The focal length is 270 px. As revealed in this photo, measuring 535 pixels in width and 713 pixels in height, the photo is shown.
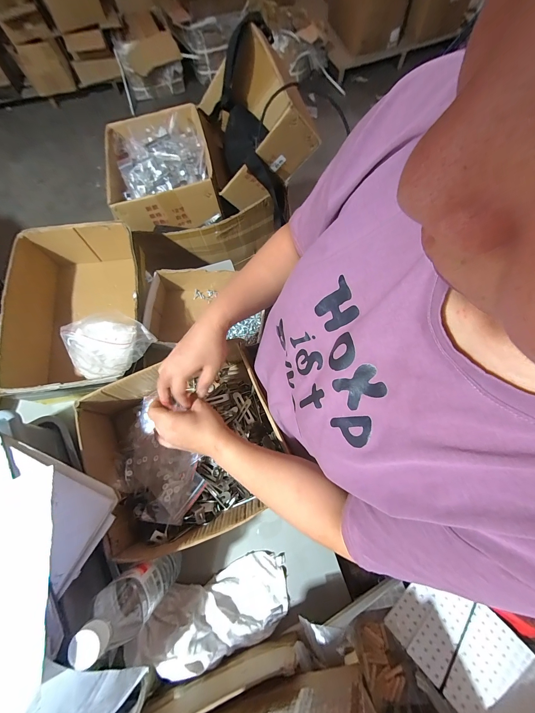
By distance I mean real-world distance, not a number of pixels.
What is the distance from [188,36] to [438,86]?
267.0cm

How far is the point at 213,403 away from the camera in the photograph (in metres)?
0.543

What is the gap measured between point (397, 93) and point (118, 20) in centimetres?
261.5

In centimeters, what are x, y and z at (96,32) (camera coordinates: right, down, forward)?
(-102.6, -194.2, 166.5)

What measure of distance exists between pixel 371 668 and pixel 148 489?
1.427ft

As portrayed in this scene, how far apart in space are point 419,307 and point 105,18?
270.7 cm

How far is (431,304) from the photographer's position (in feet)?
0.602

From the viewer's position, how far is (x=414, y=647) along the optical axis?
1.224 ft

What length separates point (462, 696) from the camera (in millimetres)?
339

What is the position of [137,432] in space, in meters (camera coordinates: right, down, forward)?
(-0.247, 0.145, 0.512)

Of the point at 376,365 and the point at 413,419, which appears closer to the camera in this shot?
the point at 413,419

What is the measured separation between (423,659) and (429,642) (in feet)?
0.074

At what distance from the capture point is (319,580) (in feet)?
1.531

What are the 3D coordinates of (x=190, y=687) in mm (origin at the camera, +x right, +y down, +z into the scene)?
(-115, 494, 393)

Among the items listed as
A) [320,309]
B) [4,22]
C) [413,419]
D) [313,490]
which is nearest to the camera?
[413,419]

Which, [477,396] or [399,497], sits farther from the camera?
[399,497]

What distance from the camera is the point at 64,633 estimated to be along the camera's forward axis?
0.303m

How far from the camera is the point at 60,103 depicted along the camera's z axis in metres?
1.863

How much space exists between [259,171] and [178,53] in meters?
2.105

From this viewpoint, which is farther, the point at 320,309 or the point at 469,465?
the point at 320,309

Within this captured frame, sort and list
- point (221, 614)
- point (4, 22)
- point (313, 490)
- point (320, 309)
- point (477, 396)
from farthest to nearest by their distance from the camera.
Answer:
1. point (4, 22)
2. point (221, 614)
3. point (313, 490)
4. point (320, 309)
5. point (477, 396)

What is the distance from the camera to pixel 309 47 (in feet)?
6.203

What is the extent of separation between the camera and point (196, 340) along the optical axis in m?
0.367
